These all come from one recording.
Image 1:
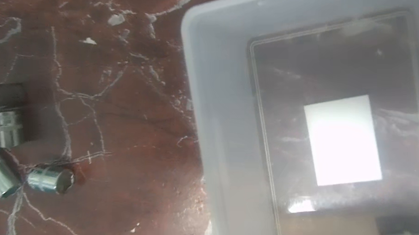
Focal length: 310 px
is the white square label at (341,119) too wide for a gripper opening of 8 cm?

no

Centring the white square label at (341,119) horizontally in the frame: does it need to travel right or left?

left

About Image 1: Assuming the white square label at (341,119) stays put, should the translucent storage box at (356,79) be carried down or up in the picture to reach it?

down

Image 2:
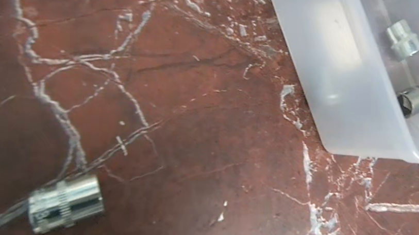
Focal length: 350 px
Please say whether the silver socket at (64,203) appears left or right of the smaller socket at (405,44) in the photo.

left

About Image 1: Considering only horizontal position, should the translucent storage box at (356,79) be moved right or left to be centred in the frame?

left

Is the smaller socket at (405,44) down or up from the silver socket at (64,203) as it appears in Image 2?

up

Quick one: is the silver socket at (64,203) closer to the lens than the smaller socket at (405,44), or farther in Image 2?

closer

